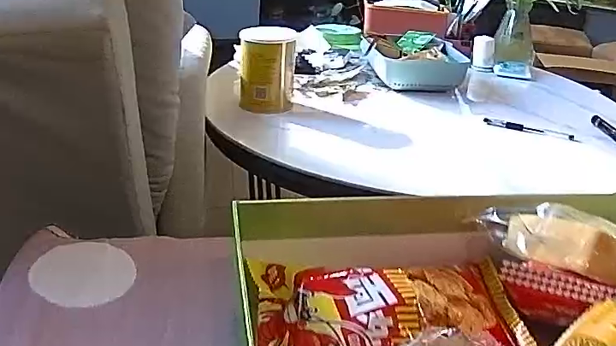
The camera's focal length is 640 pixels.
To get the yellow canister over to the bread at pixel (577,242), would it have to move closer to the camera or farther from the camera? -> closer
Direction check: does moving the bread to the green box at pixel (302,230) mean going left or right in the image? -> left
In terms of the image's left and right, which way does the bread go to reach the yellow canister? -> left
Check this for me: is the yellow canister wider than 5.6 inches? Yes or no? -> No.
